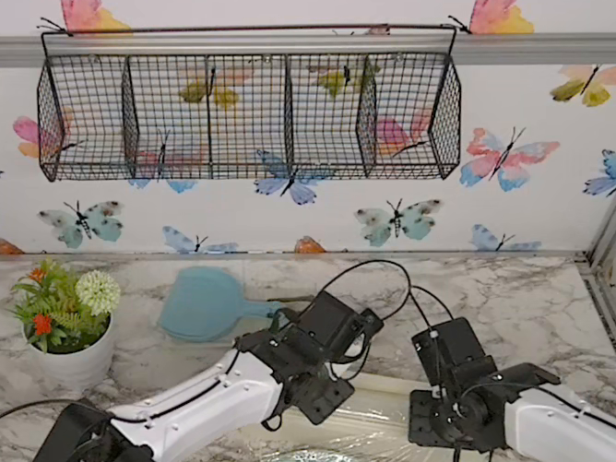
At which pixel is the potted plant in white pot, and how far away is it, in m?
(65, 316), 0.941 m
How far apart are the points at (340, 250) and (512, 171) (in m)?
0.314
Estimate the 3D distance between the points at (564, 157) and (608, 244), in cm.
20.6
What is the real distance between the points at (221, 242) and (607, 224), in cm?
67.1
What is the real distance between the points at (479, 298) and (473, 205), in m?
0.158
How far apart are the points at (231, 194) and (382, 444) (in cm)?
49.9
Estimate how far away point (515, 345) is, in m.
1.117
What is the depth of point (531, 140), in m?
1.100
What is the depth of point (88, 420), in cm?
54.6
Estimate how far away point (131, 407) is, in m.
0.573
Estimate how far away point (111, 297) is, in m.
0.972
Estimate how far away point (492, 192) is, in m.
1.163
